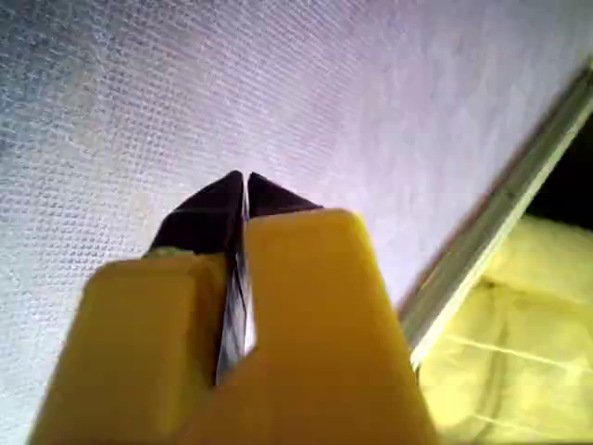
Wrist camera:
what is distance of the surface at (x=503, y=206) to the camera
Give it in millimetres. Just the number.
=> 401
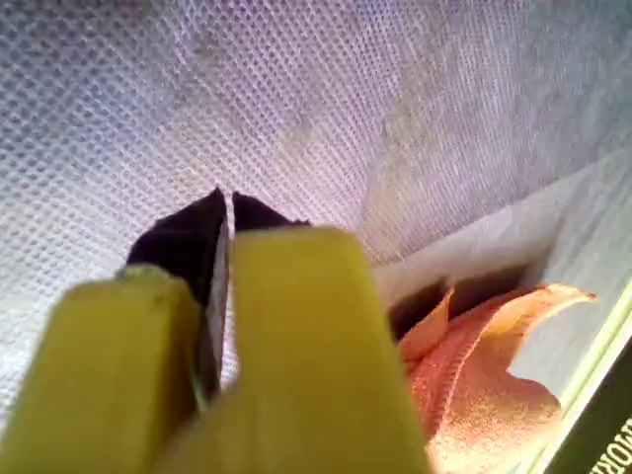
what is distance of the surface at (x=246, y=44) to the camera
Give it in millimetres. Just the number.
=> 89
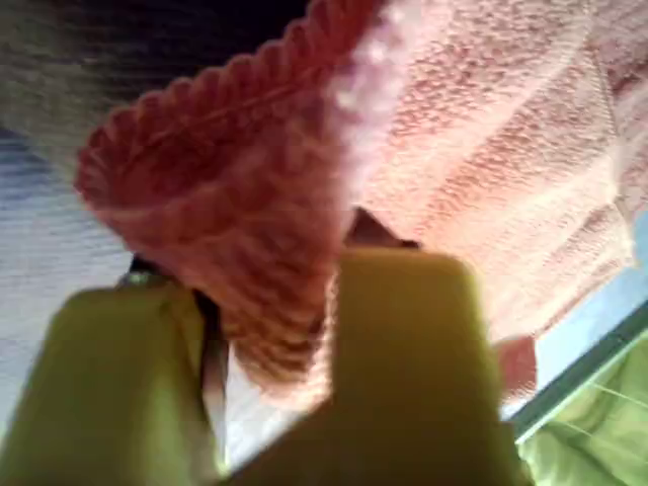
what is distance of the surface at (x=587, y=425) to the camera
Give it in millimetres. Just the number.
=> 815
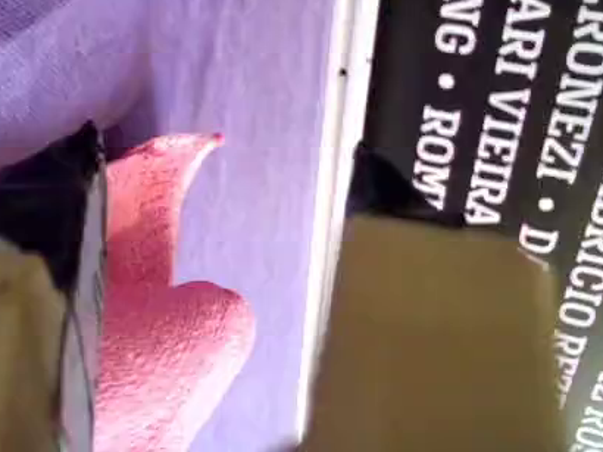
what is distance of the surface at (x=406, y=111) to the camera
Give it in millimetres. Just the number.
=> 584
